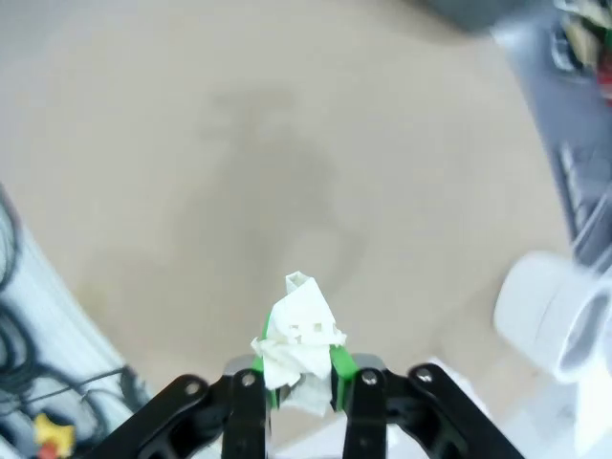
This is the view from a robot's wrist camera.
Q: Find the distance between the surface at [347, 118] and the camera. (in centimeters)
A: Estimated at 33.2 centimeters.
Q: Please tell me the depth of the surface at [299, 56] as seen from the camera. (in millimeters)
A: Approximately 309 millimeters.
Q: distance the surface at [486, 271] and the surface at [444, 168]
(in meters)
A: It's about 0.150 meters.
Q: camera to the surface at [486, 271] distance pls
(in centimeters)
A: Approximately 40.6 centimeters.
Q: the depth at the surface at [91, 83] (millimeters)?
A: Looks like 281 millimeters.
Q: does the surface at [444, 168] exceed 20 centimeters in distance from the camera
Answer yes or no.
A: Yes.
